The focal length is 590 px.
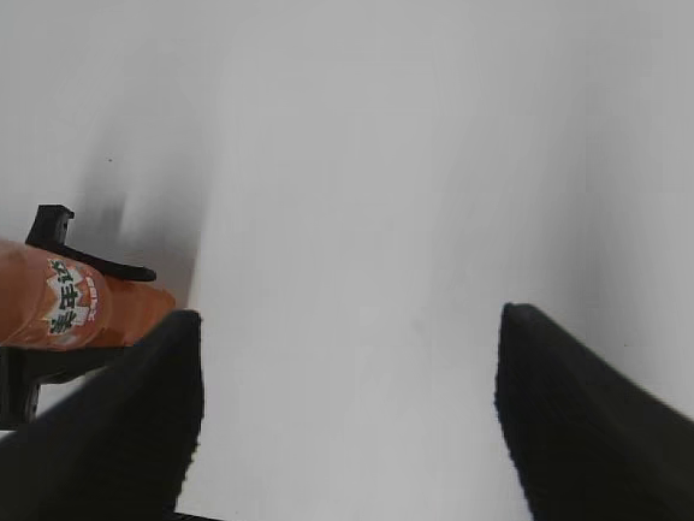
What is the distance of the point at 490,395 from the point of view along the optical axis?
44.1cm

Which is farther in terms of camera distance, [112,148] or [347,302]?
[112,148]

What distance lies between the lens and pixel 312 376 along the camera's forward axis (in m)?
0.472

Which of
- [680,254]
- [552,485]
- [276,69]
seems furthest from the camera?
[276,69]

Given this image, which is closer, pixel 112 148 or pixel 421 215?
pixel 421 215

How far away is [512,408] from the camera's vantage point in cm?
11.2

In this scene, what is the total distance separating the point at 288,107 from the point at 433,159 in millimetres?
140

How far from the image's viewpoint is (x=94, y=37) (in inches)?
22.86

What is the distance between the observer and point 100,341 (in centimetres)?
41.0

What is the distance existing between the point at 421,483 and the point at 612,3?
1.349 feet

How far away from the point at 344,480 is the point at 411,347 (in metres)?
0.110

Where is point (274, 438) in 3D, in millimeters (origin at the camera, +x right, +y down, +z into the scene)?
(-56, 138, 470)

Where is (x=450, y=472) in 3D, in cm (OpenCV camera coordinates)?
(7.5, 15.3, 43.8)

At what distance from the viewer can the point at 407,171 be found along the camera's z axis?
0.487 m

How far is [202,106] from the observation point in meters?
0.540

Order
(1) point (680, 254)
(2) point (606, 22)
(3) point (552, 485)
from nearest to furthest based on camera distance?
(3) point (552, 485) → (1) point (680, 254) → (2) point (606, 22)

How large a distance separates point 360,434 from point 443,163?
0.736 ft

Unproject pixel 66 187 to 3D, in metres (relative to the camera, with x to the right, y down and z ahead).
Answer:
(-0.260, -0.069, 0.554)

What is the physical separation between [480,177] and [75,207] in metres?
0.365

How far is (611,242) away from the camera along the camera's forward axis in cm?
44.2

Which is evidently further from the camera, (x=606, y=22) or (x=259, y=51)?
(x=259, y=51)

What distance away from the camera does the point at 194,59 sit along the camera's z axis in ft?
1.810
